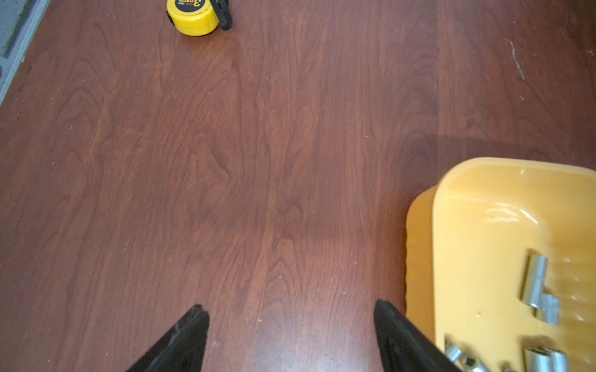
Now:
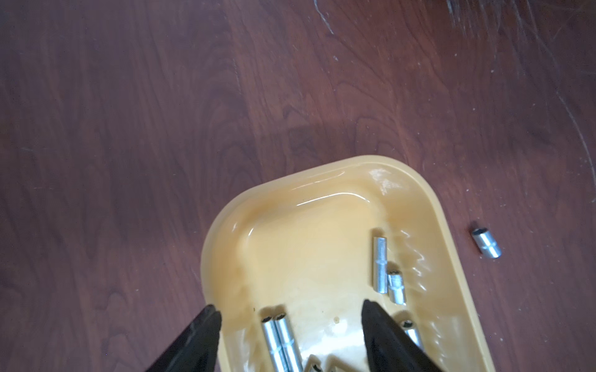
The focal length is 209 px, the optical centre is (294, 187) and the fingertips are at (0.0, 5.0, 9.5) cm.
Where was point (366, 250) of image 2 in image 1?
[519, 264]
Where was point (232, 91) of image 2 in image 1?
[428, 92]
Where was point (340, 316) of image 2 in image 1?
[483, 311]
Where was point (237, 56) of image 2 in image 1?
[439, 69]
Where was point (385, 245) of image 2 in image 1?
[545, 264]
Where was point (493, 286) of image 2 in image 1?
out of view
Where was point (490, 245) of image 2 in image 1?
out of view
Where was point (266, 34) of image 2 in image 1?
[467, 61]
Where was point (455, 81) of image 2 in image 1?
out of view
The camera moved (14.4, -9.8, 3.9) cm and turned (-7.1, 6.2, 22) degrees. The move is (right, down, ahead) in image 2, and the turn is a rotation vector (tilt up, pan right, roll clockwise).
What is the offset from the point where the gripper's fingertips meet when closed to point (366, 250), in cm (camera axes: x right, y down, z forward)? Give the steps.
In image 1: (519, 264)
Lens distortion: small
With the camera's turn undone = (519, 264) rotated by (7.1, -6.2, -22) degrees = (479, 156)
Shift in x = 479 − 366 = 113 px
Pixels from centre = 479 − 294 = 185 px
Depth = (focal length × move right − pixels from centre × move ahead) / shift = (209 × 14.4 − 185 × 3.9) / 113 = (3009.6 − 721.5) / 113 = 2288.1 / 113 = 20.2 cm
Right of the camera ≈ 6.9 cm
Down from the camera ≈ 5.7 cm
From the fingertips = (right, down, depth) − fingertips = (6.9, 5.7, 20.2) − (0.0, 5.0, 9.5) = (6.9, 0.7, 10.7) cm
Between the fingers? no
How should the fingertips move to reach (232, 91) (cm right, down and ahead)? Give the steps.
In image 1: (428, 92)
Lens distortion: small
With the camera's turn undone = (428, 92) rotated by (7.1, -6.2, -22) degrees = (357, 24)
Shift in x = 357 − 232 = 125 px
Pixels from centre = 357 − 294 = 63 px
Depth = (focal length × move right − pixels from centre × move ahead) / shift = (209 × 14.4 − 63 × 3.9) / 125 = (3009.6 − 245.7) / 125 = 2763.9 / 125 = 22.1 cm
Right of the camera ≈ -6.6 cm
Down from the camera ≈ -9.6 cm
From the fingertips = (right, down, depth) − fingertips = (-6.6, -9.6, 22.1) − (0.0, 5.0, 9.5) = (-6.6, -14.6, 12.6) cm
Between the fingers? no
